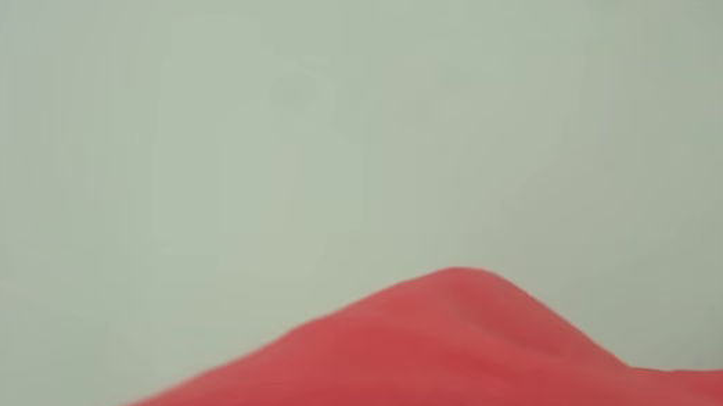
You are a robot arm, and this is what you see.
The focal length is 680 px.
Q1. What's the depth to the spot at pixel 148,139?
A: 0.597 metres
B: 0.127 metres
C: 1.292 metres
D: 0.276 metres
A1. A

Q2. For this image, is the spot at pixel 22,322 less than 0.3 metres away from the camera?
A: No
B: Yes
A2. A

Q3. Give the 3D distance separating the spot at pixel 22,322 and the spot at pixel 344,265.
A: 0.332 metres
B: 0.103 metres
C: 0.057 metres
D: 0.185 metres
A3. A

